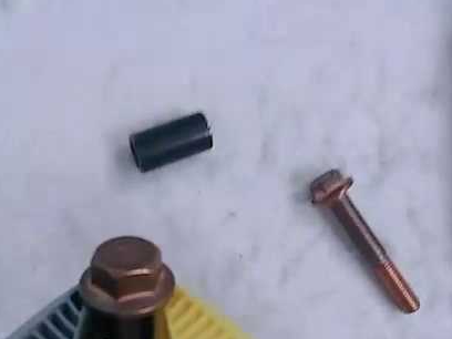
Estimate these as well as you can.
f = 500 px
Physically, the loose black sleeve near (171, 142) is about 35 mm in length.
The loose black sleeve near (171, 142) is approximately 17 mm in width.
Of the copper bolt near (126, 276) and the loose black sleeve near (171, 142), the more remote from the camera is the loose black sleeve.
